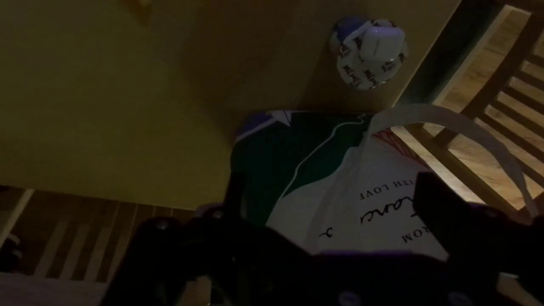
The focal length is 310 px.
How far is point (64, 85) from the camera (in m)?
0.47
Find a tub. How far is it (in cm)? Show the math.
Position in the image: (355, 69)
Endpoints: (365, 90), (370, 20)
Span in the image = √((370 - 365)² + (90 - 20)²) = 70 px
True span ≈ 9.5 cm
Distance = focal length · true span / span in the image = 310 · 9.5 / 70 = 42.1 cm
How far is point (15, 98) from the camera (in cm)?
46.6
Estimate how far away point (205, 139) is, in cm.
55.9
